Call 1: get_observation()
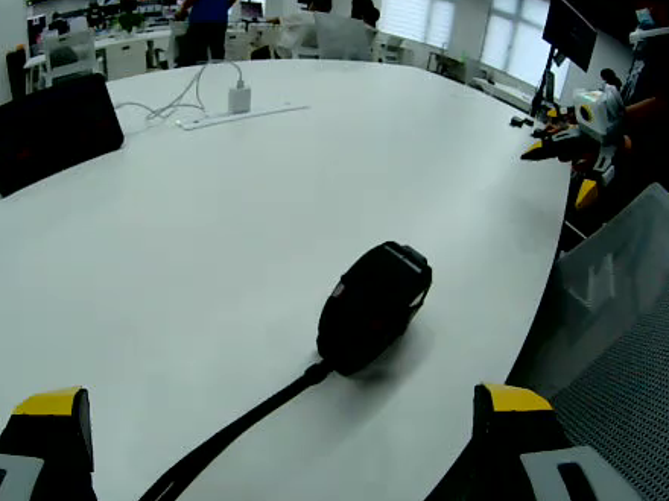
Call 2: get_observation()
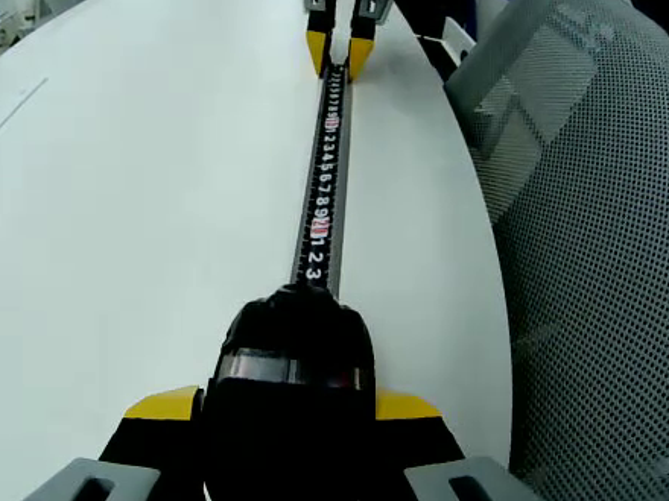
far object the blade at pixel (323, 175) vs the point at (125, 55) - The point at (125, 55).
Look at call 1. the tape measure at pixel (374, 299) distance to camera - 19.3 centimeters.
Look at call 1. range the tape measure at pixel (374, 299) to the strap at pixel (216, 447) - 13.5 centimeters.
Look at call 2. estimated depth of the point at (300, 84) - 28.6 centimeters.
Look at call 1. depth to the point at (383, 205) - 41.0 centimeters.
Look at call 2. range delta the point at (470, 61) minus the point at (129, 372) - 16.1 centimeters.
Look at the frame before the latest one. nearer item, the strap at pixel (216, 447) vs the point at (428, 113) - The strap at pixel (216, 447).
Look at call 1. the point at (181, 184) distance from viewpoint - 36.8 centimeters.
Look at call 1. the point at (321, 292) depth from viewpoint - 28.2 centimeters.
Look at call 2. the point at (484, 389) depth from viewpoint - 15.2 centimeters.
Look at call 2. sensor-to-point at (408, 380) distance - 15.2 centimeters.
